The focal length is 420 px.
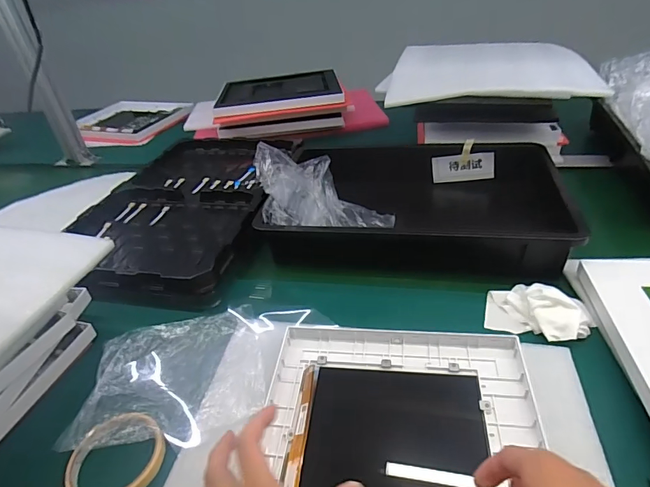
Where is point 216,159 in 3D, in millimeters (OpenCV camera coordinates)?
(-235, -182, 903)

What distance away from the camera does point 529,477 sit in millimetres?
253

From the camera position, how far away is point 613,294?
18.37 inches

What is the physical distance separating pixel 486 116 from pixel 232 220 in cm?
46.3

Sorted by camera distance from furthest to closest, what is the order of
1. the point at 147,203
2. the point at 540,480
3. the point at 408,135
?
the point at 408,135
the point at 147,203
the point at 540,480

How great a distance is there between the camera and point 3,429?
0.435m

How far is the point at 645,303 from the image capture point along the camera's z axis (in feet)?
1.495

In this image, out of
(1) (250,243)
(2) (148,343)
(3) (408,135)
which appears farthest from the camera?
(3) (408,135)

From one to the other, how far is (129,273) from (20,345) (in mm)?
150

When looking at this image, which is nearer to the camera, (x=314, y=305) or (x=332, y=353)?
(x=332, y=353)

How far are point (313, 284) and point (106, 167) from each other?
715mm

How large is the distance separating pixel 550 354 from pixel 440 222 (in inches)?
14.41

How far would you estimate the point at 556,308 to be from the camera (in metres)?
0.469

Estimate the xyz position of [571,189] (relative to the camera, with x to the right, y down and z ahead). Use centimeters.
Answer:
(47.1, -10.3, 79.7)

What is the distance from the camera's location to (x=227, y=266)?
0.580 m

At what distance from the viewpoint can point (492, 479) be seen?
0.301m

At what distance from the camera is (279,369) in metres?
0.445

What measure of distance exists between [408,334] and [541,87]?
428mm

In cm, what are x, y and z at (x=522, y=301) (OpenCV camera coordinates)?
(23.5, 6.9, 49.8)

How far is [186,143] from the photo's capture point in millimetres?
942

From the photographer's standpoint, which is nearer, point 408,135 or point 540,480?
point 540,480

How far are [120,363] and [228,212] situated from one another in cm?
30.1
